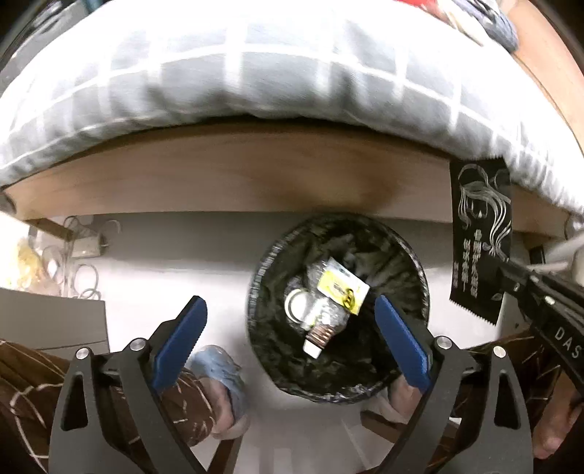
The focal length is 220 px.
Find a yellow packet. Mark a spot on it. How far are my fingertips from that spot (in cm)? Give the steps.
Where the fingertips would meet: pixel (290, 297), depth ≈ 13.1 cm
Yellow packet: pixel (343, 289), depth ≈ 41.5 cm
Ahead = object depth - fingertip depth = 41.5 - 13.1 = 28.4 cm
Right of the fingertips ≈ 10.1 cm
Down from the fingertips ≈ 6.2 cm
Total distance = √(ahead² + right² + down²) = √(28.4² + 10.1² + 6.2²) = 30.8 cm
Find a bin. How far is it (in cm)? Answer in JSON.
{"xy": [337, 310], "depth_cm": 41.7}
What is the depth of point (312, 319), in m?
0.434
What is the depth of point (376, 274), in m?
0.404
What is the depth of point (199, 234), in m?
0.554
